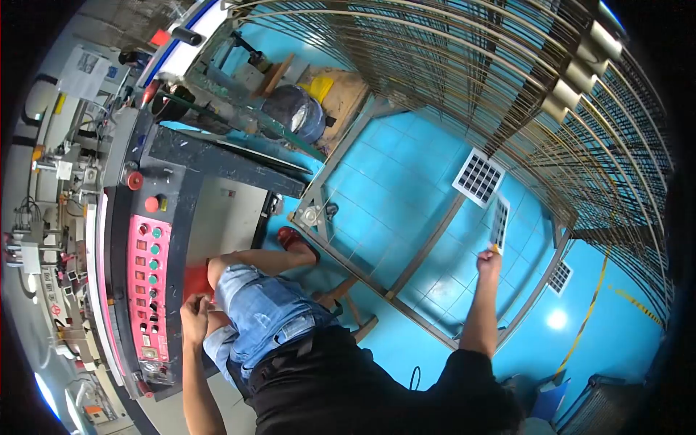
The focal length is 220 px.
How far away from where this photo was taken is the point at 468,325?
408mm

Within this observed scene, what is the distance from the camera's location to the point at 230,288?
0.492 meters

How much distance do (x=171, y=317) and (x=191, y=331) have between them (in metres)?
0.259

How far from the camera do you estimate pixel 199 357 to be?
1.075 feet

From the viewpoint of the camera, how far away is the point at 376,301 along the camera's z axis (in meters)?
1.015

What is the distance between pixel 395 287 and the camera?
0.757 meters

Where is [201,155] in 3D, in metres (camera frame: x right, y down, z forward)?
(-0.360, -0.180, 0.461)

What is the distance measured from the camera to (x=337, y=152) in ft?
2.895

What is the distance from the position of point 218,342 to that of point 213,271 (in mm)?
230

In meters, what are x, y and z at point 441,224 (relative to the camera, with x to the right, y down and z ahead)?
(0.354, -0.006, 0.739)

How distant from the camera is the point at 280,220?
45.01 inches

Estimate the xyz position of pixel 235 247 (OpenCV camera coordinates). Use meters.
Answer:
(-0.490, 0.094, 0.928)

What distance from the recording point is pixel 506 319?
61.7cm

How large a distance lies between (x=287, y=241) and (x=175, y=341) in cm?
71.7

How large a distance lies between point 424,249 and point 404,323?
45.7cm

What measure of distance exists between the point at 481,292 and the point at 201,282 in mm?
1004

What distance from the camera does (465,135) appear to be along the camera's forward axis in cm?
63.4
